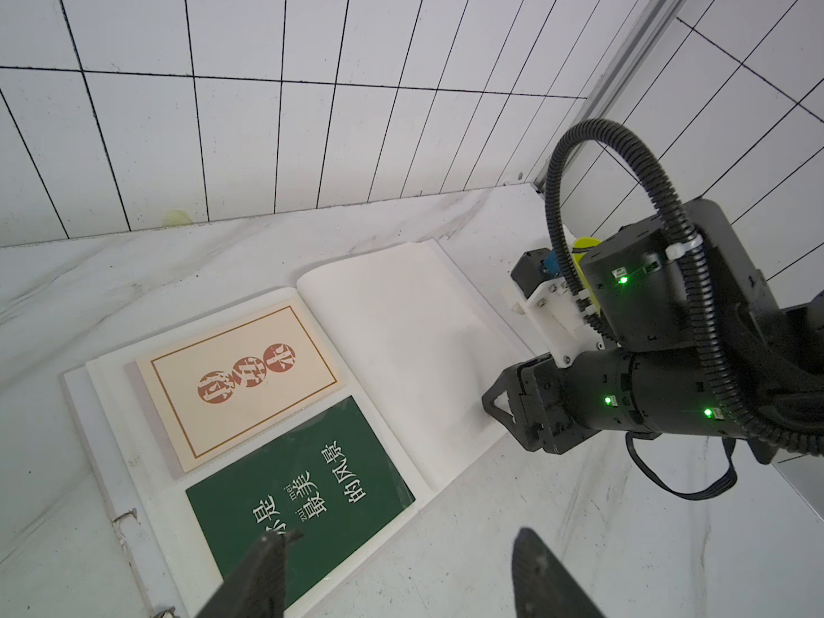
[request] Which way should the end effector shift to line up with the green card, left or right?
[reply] Left
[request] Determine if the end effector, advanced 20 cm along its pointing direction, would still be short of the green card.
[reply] No
